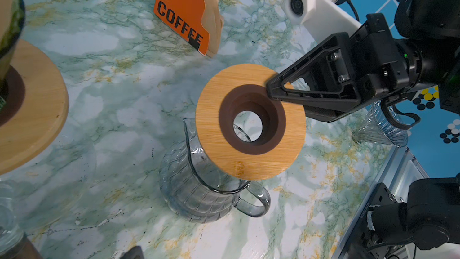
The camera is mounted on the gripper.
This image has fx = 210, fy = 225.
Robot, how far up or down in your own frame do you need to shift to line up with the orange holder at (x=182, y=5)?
Up 0.114 meters
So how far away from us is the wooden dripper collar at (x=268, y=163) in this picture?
Approx. 0.184 meters
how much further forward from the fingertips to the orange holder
Approx. 0.329 meters
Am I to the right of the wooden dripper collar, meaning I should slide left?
No
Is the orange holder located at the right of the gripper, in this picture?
No
